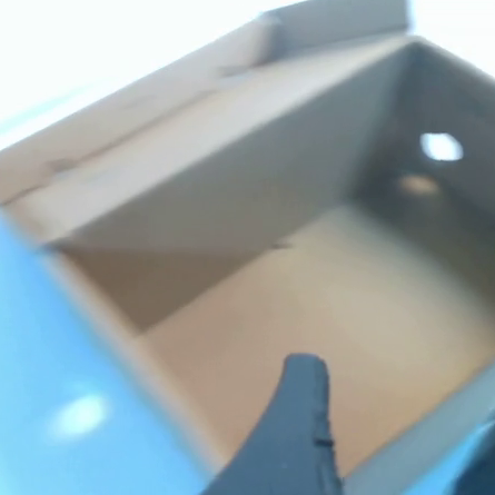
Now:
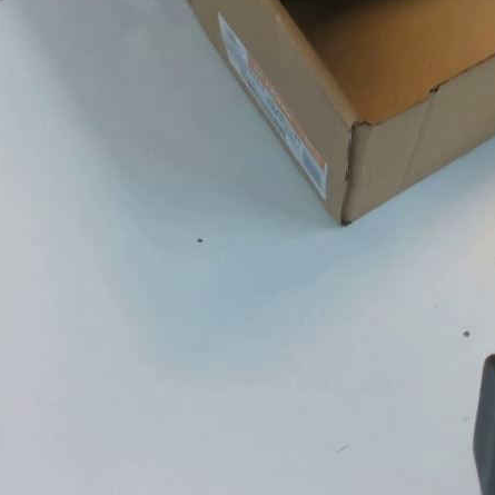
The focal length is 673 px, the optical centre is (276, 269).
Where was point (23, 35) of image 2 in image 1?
out of view
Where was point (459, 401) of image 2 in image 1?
out of view
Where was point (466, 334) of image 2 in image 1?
out of view
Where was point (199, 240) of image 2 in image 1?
out of view
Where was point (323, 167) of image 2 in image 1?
out of view
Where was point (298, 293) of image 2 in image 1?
out of view
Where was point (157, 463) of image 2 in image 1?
out of view
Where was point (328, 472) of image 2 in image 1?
out of view
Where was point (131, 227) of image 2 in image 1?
out of view
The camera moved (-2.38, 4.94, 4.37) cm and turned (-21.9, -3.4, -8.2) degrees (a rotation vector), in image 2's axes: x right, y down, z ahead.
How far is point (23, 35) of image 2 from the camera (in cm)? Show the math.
Match in image 1: out of view, so can't triangulate
Depth by eye ≈ 44.5 cm
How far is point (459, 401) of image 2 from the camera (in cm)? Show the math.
Match in image 1: out of view, so can't triangulate
Depth by eye ≈ 36.7 cm
